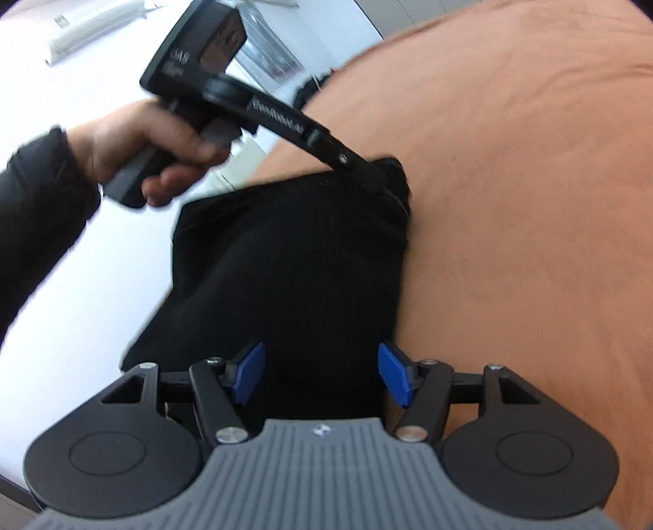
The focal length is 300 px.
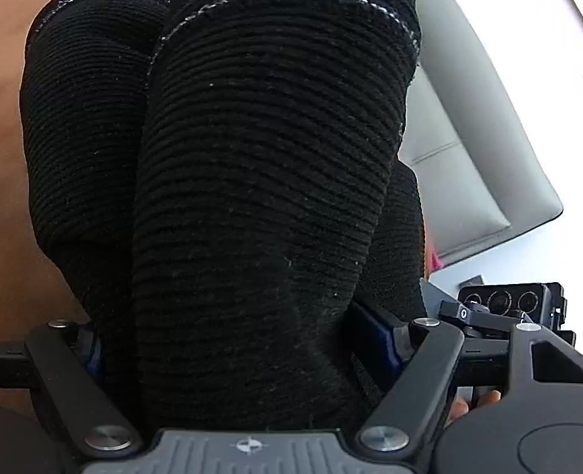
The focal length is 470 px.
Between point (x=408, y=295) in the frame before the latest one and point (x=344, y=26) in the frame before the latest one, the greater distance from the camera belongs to point (x=344, y=26) in the frame before the latest one.
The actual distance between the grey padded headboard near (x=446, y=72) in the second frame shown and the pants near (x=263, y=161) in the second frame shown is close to 62 inches.
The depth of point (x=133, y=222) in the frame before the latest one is 58 inches.
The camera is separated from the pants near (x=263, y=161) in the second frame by 4 inches.
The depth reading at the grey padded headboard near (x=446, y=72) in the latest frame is 58 inches.
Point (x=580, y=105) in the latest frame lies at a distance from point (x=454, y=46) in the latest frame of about 20 inches.
